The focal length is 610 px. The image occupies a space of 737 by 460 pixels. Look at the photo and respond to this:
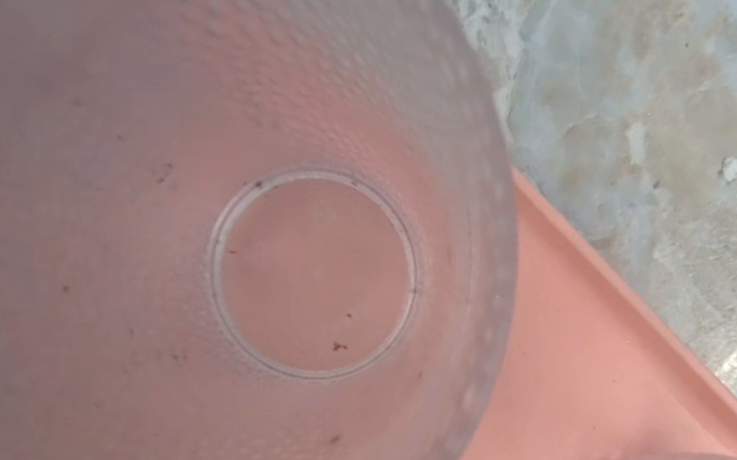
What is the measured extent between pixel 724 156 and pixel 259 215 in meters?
0.126

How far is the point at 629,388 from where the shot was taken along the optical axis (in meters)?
0.151

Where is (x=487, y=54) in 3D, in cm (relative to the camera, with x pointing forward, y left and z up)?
(16.8, -3.3, 4.3)

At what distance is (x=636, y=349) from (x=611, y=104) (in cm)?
6.4

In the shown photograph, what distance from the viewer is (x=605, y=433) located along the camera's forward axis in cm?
15.1

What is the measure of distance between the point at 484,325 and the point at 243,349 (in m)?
0.109

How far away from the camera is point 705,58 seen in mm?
160

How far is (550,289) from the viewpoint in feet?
0.512

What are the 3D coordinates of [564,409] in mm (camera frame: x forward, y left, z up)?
(153, -52, -45)

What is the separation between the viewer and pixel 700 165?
15.8 cm

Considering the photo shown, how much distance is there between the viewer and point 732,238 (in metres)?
0.155

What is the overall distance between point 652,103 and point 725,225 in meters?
0.038

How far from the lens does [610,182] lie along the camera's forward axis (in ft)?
0.526

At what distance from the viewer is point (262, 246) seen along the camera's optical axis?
0.541ft

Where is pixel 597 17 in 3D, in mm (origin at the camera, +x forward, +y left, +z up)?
(165, -63, 55)

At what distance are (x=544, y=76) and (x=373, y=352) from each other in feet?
0.272

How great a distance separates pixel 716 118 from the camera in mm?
158

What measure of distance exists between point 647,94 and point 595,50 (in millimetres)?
18
